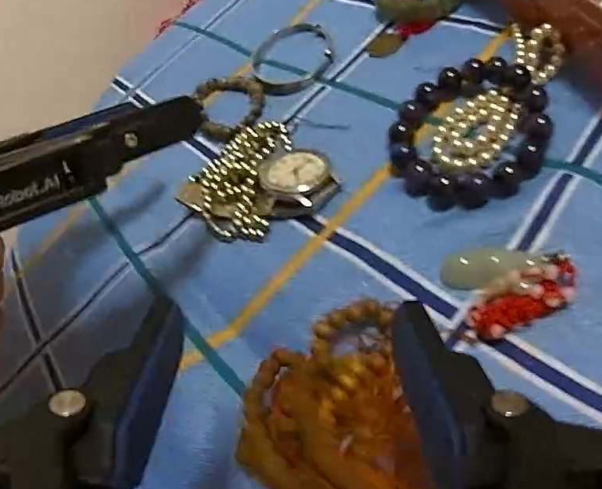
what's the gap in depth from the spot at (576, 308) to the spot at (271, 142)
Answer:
11.6cm.
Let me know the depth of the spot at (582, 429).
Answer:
7.5cm.
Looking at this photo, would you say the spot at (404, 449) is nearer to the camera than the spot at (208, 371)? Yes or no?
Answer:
Yes.
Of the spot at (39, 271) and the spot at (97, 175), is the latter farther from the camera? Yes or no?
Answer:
No.
